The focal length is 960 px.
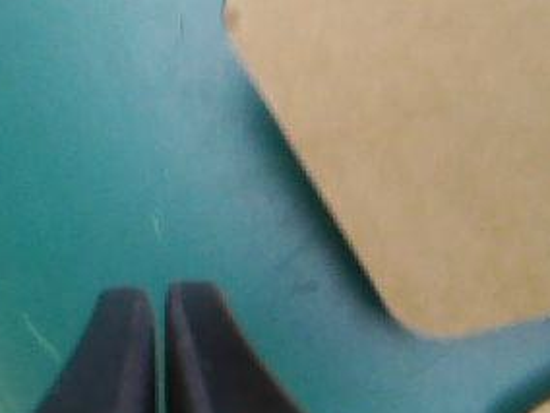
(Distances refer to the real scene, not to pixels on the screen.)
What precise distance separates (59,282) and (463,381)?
13.0cm

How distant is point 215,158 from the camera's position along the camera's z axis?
1.048 ft

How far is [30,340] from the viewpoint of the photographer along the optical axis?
31.2 centimetres

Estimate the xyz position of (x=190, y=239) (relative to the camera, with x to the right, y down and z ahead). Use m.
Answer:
(-0.028, 0.011, 0.316)

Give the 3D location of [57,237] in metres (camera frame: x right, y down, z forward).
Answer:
(-0.072, 0.011, 0.316)

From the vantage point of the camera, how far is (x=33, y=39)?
32.5 cm

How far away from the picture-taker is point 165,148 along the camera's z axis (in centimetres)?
32.0

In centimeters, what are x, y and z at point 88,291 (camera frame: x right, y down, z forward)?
(-6.1, 2.8, 31.4)

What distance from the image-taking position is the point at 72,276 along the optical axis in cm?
31.4

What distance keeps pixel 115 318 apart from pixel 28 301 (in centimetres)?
21.7

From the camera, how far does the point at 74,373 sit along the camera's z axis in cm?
9.5

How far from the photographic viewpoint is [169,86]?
1.058 feet

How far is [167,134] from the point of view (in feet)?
1.051

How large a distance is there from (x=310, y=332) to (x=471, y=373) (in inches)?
1.93

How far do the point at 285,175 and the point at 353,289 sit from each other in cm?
4.2

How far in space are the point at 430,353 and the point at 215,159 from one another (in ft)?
0.295

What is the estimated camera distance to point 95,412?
87mm

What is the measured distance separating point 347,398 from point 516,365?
0.052m
